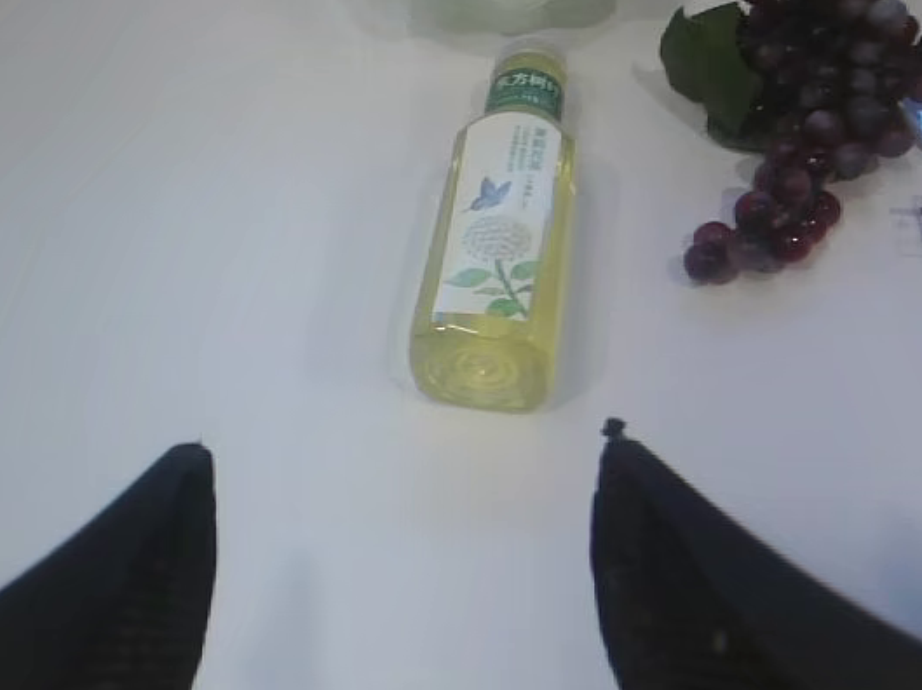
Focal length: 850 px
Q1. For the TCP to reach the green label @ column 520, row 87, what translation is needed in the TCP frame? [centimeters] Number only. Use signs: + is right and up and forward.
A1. (6.2, 0.7, 34.1)

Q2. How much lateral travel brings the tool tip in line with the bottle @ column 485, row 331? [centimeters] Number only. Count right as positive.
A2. 3.5

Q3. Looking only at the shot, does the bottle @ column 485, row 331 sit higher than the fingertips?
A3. yes

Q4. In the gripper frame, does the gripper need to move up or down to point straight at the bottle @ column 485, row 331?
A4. down

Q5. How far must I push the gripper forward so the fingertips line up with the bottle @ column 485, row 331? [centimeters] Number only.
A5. 20.7

